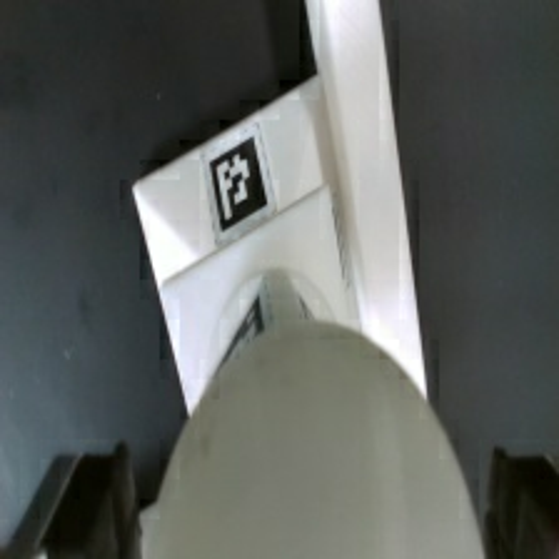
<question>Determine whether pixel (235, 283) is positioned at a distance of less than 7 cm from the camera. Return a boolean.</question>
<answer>false</answer>
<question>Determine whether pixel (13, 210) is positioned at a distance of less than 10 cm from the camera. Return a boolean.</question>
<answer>false</answer>
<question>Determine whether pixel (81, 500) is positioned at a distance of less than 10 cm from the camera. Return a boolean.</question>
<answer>true</answer>
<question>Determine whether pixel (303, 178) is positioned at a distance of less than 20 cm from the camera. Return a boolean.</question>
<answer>true</answer>
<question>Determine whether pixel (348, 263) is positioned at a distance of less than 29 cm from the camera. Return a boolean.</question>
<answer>true</answer>
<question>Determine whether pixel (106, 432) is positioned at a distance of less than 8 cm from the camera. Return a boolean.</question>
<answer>false</answer>
